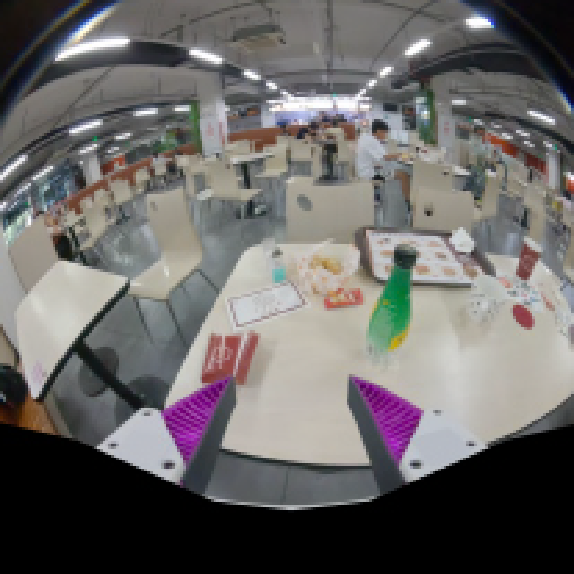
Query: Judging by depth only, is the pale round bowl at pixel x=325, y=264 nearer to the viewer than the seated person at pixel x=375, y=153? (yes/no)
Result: yes
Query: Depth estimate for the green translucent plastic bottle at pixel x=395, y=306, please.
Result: The green translucent plastic bottle at pixel x=395, y=306 sits about 10.9 inches away.
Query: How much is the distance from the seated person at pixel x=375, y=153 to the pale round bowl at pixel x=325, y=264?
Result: About 84.7 inches, straight-line.
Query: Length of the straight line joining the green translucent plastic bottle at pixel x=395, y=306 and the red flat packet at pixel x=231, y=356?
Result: My estimate is 10.2 inches.
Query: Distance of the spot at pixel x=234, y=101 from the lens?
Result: Looks like 238.5 inches.
